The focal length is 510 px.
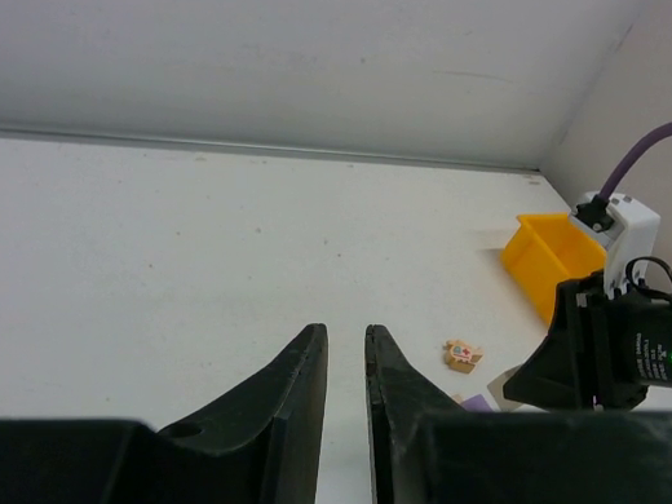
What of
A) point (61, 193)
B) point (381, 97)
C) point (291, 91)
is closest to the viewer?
point (61, 193)

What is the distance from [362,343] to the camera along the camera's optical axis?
0.553 metres

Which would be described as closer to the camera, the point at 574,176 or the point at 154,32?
the point at 154,32

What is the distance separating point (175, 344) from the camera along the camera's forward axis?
0.492m

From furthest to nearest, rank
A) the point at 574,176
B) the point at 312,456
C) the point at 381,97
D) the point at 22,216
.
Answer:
the point at 574,176 → the point at 381,97 → the point at 22,216 → the point at 312,456

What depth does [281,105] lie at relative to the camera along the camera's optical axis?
77.5 cm

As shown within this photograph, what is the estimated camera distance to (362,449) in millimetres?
461

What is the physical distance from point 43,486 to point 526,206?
3.021 feet

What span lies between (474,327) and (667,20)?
0.633m

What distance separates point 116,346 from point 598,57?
36.16 inches

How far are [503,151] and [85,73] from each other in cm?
72.8

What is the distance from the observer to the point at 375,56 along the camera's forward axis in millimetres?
768

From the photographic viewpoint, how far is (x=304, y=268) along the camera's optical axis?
613 millimetres

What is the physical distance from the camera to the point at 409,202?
779 mm

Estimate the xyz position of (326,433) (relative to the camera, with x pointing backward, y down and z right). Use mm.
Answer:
(-463, 169, -9)

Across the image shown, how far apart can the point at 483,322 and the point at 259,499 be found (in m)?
0.604

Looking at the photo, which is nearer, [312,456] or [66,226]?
[312,456]

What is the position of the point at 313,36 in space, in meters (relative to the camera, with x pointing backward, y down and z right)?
(-0.719, -0.299, -0.030)

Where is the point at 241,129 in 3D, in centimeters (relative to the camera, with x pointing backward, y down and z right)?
(-78.2, -18.4, -14.3)

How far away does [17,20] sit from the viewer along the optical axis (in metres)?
0.600

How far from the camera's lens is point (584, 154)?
3.172 feet

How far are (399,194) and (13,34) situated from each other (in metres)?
0.527

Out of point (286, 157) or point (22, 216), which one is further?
point (286, 157)
